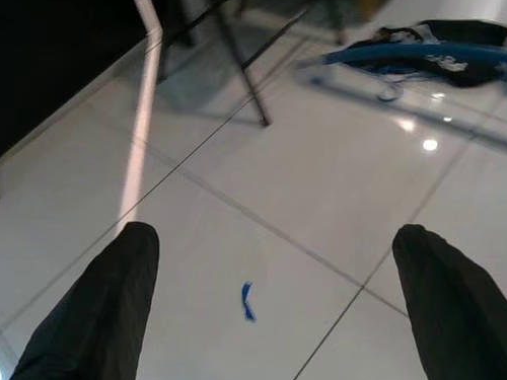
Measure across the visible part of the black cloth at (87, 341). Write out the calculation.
True size ~ 1.9 cm
Endpoints: (46, 318), (136, 368)
Size in the image = sqrt((136 - 46)**2 + (368 - 318)**2) = 103 px
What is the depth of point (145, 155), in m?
1.077
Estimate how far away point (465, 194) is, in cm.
86.7
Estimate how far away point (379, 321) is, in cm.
75.6
